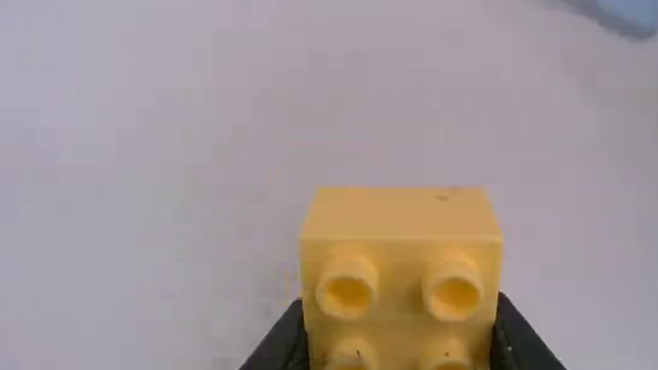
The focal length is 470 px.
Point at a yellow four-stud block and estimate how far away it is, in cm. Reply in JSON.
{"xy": [400, 263], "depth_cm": 7.8}
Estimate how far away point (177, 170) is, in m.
0.27
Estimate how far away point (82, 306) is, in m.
0.22
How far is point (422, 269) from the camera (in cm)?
7.8
